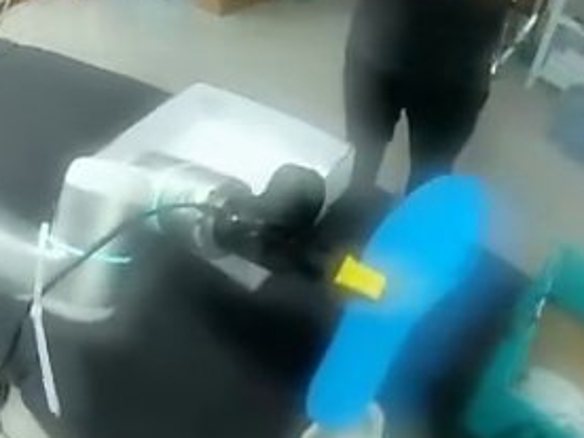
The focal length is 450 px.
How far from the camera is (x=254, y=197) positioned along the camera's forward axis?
460 millimetres

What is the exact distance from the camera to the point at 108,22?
10.573 feet

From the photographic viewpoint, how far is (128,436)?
1.789ft

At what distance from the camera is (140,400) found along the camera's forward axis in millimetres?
581

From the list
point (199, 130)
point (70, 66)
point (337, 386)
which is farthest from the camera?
point (70, 66)

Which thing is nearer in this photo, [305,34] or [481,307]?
[481,307]

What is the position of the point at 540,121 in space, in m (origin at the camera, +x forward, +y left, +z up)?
(2.342, -1.462, 0.651)

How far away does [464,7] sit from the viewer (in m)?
0.790

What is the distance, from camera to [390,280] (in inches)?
15.10

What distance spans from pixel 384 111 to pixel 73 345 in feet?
3.140

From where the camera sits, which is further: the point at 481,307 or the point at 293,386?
the point at 481,307

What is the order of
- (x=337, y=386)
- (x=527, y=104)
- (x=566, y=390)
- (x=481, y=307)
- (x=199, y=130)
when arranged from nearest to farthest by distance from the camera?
(x=337, y=386) → (x=566, y=390) → (x=481, y=307) → (x=199, y=130) → (x=527, y=104)

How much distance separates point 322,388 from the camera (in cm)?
37.9

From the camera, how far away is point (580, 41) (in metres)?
2.235

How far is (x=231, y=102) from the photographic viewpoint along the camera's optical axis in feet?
2.832

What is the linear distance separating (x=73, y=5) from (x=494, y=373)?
453.7cm

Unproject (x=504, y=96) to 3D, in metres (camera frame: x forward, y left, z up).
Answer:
(2.473, -1.287, 0.812)

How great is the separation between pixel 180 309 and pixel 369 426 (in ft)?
1.140

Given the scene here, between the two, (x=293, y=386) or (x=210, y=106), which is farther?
(x=210, y=106)

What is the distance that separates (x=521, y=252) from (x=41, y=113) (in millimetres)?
1831

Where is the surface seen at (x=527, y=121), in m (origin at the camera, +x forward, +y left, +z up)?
(2.328, -1.361, 0.633)

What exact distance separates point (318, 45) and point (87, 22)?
202.4 centimetres

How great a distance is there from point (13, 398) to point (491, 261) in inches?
61.76
